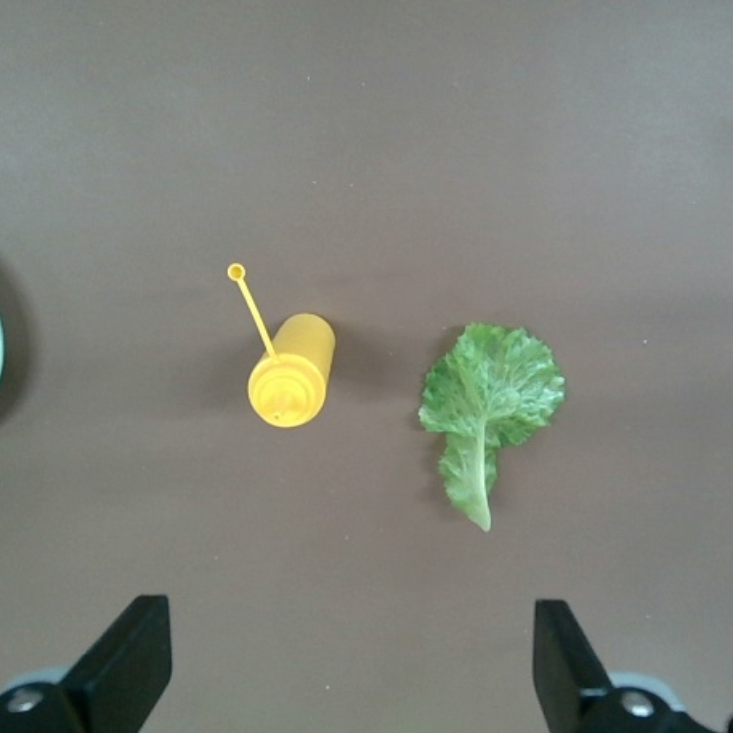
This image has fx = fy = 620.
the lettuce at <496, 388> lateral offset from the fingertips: Right: 9.5 centimetres
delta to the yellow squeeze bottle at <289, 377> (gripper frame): Left: 5.1 centimetres, up: 4.2 centimetres and forward: 20.9 centimetres
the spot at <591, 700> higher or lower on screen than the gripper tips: Lower
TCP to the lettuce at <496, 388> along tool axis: 35.2 centimetres
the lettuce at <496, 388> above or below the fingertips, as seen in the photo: Above
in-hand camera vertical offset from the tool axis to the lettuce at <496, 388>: Up: 1.8 centimetres
